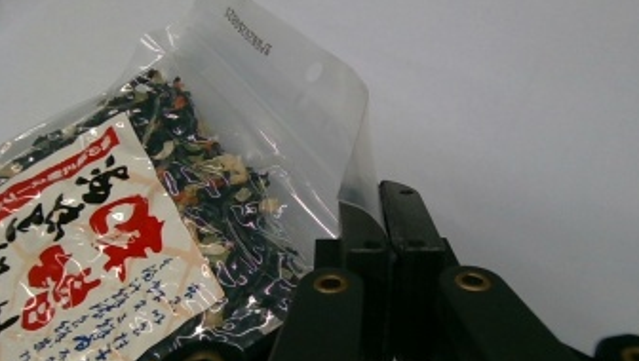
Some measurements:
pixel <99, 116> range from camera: 175 millimeters.
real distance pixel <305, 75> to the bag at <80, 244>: 111 millimeters.
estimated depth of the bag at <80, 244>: 139 millimeters.
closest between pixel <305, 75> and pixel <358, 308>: Pixel <358, 308>.
